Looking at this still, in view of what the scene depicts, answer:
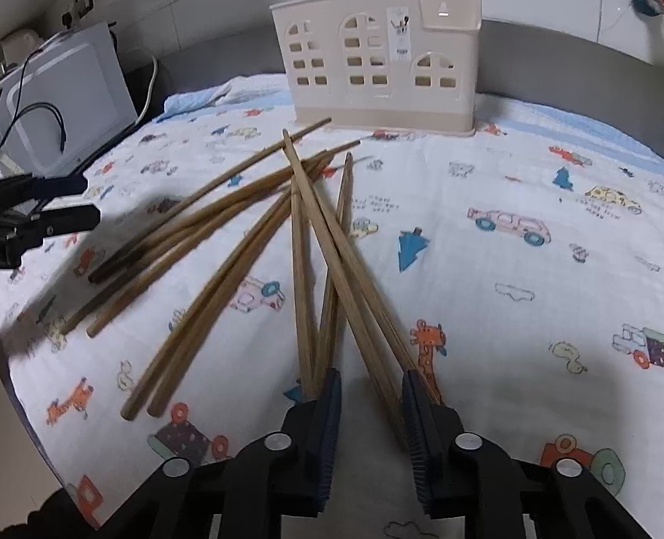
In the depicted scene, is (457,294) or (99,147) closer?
(457,294)

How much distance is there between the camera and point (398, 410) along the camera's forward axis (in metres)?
0.124

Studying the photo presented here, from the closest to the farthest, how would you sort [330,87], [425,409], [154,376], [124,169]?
[425,409]
[154,376]
[330,87]
[124,169]

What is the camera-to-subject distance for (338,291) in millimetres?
168

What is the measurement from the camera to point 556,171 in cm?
22.8

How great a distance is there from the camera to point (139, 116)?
0.544m

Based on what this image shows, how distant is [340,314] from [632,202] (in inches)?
10.05

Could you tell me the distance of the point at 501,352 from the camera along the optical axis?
0.442 feet

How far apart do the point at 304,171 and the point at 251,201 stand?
0.152 ft

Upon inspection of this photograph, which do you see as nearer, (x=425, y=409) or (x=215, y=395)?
(x=425, y=409)

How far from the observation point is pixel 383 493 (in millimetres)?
104

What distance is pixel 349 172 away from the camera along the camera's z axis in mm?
255

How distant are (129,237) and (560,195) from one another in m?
0.352

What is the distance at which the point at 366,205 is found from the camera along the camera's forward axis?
222 millimetres

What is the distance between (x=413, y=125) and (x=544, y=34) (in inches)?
8.24

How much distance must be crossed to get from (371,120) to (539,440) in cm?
29.9

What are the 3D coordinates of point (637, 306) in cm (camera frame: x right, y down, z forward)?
(17.3, 1.7, 13.2)

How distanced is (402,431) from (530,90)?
39.9cm

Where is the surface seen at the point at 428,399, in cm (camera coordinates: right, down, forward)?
(2.8, 3.9, 9.2)

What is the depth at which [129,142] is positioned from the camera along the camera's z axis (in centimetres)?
46.7

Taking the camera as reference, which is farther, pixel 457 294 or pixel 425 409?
pixel 457 294

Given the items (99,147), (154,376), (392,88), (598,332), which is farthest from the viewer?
(99,147)

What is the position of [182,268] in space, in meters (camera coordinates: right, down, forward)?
(-0.102, -0.002, 0.213)
